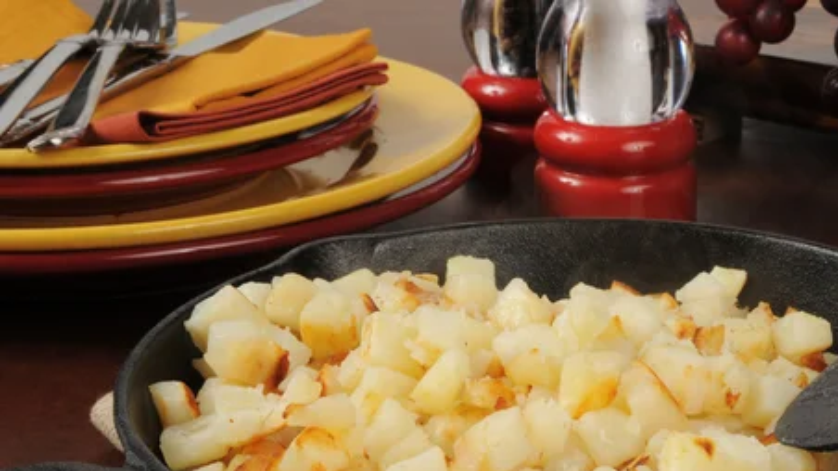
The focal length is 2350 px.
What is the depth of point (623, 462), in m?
0.637
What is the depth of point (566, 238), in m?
0.760
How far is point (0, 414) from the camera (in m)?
0.758
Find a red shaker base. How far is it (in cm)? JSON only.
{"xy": [616, 169], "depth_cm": 86.5}
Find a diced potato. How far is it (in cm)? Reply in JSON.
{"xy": [208, 438], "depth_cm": 64.2}
